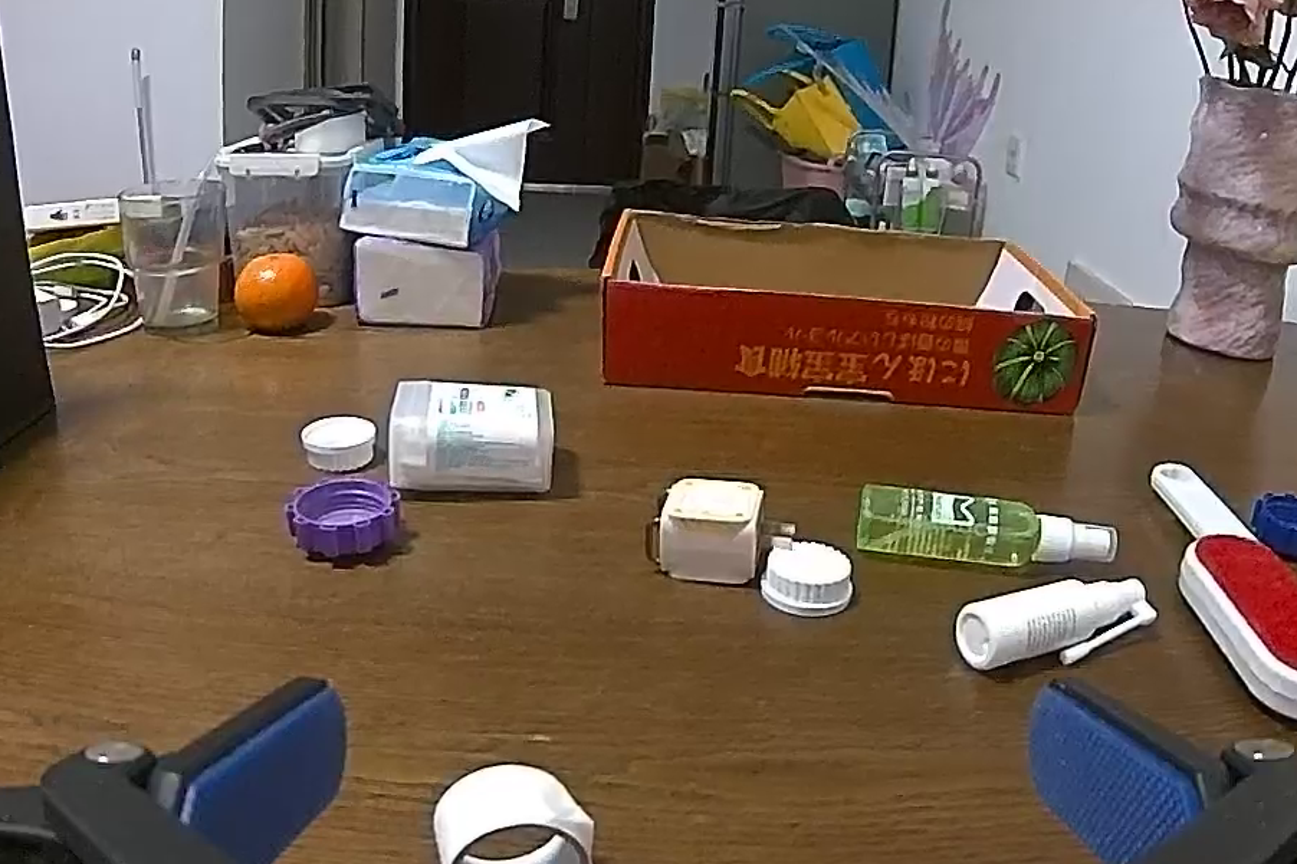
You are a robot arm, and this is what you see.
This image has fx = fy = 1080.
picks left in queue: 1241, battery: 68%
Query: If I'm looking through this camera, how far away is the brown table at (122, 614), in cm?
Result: I'd say 41.9 cm.
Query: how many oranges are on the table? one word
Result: One
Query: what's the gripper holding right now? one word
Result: Nothing
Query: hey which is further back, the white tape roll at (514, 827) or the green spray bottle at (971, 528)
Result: Looks like the green spray bottle.
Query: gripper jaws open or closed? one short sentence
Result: The gripper is open.
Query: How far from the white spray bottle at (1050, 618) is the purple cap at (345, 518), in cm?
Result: roughly 31.9 cm
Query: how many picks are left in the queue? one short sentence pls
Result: There are 1241 picks left in the queue.
